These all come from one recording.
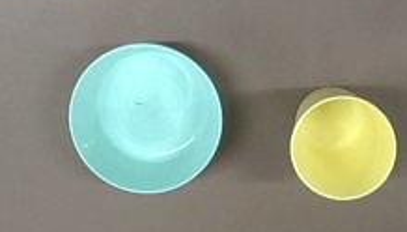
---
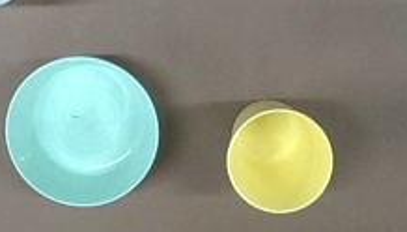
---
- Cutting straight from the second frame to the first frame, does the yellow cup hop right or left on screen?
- Right
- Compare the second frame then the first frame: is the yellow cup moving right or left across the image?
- Right
